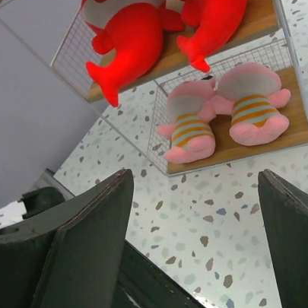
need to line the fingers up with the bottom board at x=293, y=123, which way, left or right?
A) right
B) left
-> A) right
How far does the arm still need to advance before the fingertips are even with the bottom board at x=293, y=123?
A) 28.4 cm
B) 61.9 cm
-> A) 28.4 cm
